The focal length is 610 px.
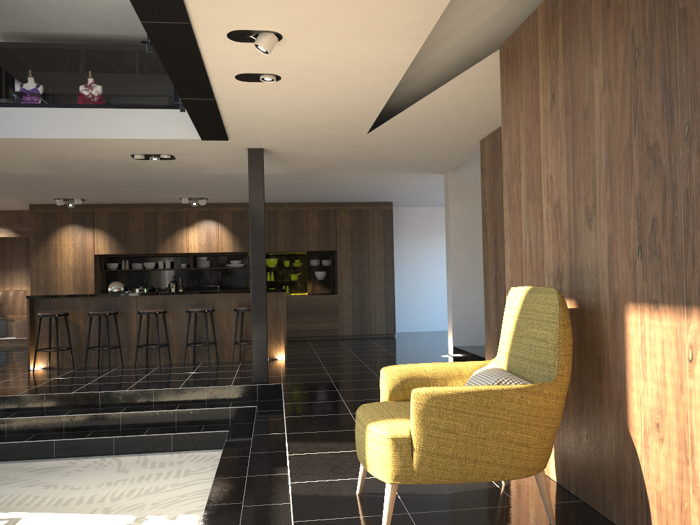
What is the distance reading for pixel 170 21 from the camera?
3.52m

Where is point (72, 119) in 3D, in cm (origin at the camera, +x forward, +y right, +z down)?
(632, -290, -158)

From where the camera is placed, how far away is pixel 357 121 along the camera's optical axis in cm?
590

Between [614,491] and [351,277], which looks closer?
[614,491]

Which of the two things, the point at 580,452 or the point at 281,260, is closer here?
the point at 580,452

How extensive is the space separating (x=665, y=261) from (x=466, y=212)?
6494 mm

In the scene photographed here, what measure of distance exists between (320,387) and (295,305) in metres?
5.41

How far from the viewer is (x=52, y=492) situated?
501 centimetres

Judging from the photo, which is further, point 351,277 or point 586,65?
point 351,277

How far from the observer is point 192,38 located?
3.78 meters

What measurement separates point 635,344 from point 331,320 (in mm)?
9512

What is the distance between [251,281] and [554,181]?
4.32 metres

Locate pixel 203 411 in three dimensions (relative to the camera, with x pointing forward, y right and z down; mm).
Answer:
(6445, -1559, 1493)

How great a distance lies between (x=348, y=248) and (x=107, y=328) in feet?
16.8

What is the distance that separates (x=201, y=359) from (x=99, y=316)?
5.02 feet

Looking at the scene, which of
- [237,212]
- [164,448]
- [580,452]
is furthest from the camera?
[237,212]

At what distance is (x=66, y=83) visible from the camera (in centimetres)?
2819

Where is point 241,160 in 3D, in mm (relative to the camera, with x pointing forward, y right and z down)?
(7700, -1376, -1395)

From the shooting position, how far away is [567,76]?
3.15 metres

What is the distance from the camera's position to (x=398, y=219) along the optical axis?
13.1 metres

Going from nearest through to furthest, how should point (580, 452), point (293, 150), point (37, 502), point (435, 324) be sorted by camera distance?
point (580, 452) → point (37, 502) → point (293, 150) → point (435, 324)

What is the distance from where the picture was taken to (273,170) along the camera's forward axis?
8413 mm

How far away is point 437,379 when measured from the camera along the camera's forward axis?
3.29 m
